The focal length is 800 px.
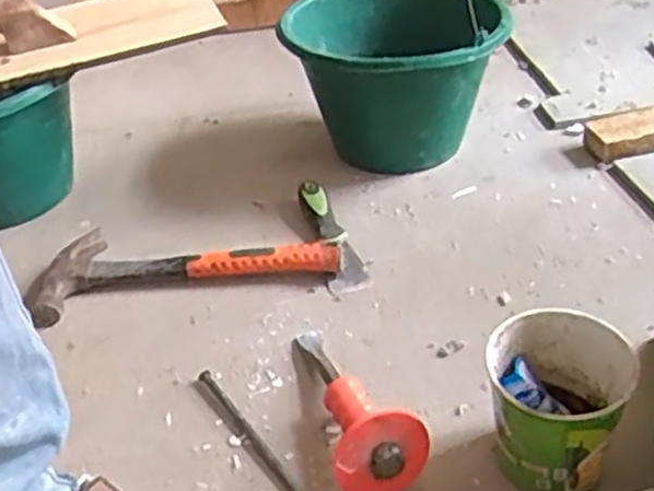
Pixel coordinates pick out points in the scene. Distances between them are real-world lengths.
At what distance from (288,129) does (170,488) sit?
23.36 inches

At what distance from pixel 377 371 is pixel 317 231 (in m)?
0.219

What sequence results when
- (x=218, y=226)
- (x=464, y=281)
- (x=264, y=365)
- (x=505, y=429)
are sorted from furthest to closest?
1. (x=218, y=226)
2. (x=464, y=281)
3. (x=264, y=365)
4. (x=505, y=429)

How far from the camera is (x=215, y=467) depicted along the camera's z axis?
2.227ft

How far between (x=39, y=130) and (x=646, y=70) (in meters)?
0.904

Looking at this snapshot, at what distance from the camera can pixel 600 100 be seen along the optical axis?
1.126 meters

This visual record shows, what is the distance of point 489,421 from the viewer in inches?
27.34

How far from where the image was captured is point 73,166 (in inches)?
41.74

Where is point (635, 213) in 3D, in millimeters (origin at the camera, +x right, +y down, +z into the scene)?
(363, -37, 936)

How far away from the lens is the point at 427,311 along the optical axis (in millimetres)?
815

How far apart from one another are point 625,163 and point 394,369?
0.452 metres

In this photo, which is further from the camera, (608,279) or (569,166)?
(569,166)

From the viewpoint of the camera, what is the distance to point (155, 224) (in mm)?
974

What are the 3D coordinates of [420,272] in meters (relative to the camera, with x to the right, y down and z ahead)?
(0.101, 0.030, 0.870)

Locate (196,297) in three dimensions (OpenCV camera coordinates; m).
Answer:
(-0.136, 0.055, 0.844)

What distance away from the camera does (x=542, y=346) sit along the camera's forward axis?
2.176ft

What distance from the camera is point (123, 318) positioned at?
83.5cm

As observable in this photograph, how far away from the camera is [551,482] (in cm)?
61.2

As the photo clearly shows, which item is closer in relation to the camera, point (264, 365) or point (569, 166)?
point (264, 365)

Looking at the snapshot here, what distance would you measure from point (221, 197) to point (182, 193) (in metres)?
0.053

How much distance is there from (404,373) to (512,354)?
0.417 ft

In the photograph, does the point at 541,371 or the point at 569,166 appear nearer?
the point at 541,371

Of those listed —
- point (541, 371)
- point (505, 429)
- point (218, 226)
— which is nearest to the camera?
point (505, 429)
